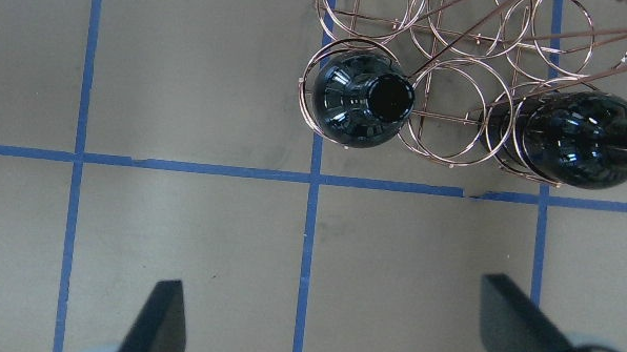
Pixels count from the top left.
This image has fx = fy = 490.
Going 20 cm along the direction the fingers point: short of the bottle at x=364, y=94 still? Return JSON. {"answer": false}
I need to center on the bottle at x=364, y=94. Shift left or right? Return JSON. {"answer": "right"}
Which way, up or down in the wrist camera picture, should the jaws move so they point straight at the bottle at x=364, y=94? Return JSON. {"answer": "up"}
